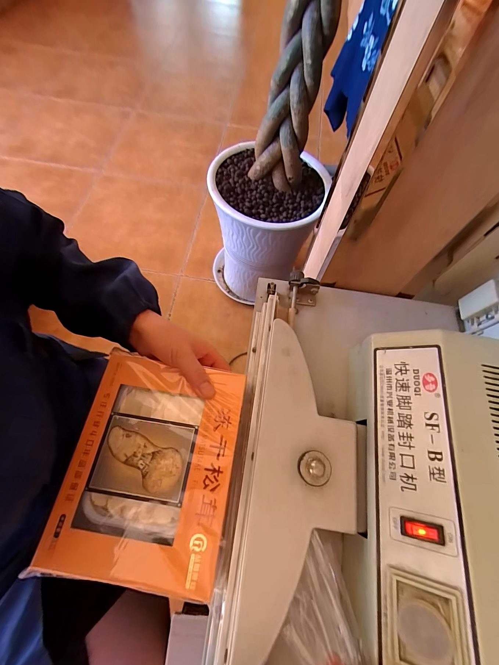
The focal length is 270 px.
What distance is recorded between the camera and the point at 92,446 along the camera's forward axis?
0.277 metres

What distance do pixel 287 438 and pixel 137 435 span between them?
15.4 centimetres

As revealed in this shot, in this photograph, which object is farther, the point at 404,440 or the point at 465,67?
the point at 404,440

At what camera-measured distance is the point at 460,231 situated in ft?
1.002

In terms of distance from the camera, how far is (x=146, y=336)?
0.306m

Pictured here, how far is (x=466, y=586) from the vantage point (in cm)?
20.3

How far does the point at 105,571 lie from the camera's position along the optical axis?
236 millimetres

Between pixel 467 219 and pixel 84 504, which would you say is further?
pixel 467 219

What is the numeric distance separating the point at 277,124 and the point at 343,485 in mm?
814

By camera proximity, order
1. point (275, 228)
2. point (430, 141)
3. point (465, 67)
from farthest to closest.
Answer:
point (275, 228)
point (430, 141)
point (465, 67)

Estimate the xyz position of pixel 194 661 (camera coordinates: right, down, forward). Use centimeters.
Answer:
(-7.5, 45.5, 37.8)

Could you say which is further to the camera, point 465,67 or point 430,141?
point 430,141

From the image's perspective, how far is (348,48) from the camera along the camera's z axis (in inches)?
43.25

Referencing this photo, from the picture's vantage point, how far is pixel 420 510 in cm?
23.2

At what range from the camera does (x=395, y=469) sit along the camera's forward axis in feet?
0.828

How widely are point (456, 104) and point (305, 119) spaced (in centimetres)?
57.9

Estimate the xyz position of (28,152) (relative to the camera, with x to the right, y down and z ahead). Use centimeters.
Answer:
(-123.4, -100.6, 152.6)

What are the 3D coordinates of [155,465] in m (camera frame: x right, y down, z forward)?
(-0.093, 0.131, 0.270)

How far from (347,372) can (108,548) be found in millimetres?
302

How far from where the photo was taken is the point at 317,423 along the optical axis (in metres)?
0.281

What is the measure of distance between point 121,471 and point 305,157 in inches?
37.61

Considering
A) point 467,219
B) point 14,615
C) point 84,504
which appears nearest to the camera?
point 84,504

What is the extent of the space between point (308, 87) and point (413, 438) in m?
0.766
